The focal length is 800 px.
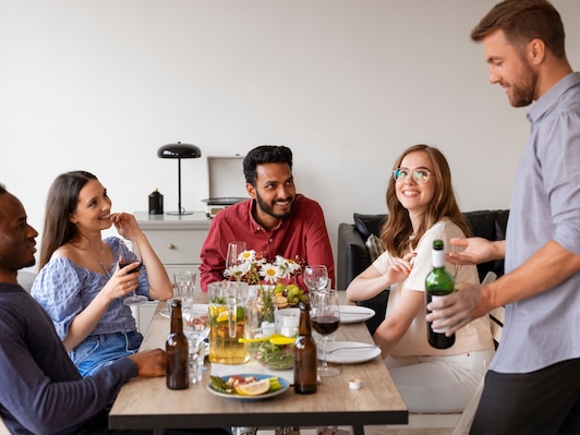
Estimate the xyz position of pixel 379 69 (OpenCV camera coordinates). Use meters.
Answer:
(0.57, -0.94, 5.06)

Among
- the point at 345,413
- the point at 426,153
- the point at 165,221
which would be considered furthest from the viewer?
the point at 165,221

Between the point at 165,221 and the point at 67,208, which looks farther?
the point at 165,221

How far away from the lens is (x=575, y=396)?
2.03 m

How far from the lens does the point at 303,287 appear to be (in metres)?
3.22

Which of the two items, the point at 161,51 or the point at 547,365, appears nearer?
the point at 547,365

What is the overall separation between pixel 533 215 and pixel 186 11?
3445 millimetres

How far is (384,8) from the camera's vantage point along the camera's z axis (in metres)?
5.02

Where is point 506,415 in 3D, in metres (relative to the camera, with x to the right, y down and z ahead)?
(0.55, 0.50, 2.04)

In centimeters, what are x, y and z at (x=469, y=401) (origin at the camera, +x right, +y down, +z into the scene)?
(58, 59, 258)

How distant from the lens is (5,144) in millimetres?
4968

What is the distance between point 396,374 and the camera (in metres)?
2.75

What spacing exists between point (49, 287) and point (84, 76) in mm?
2533

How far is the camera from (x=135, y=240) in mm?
3101

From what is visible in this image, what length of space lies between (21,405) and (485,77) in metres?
3.95

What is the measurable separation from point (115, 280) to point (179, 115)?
260 centimetres

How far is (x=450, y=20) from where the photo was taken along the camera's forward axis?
16.6ft

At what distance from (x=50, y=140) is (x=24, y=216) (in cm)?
303

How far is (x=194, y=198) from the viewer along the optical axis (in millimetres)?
5066

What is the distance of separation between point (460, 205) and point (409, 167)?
2.44 m

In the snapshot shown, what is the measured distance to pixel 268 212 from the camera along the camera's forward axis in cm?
340

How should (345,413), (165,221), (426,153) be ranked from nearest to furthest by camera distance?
(345,413), (426,153), (165,221)

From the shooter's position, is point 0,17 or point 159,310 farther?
point 0,17
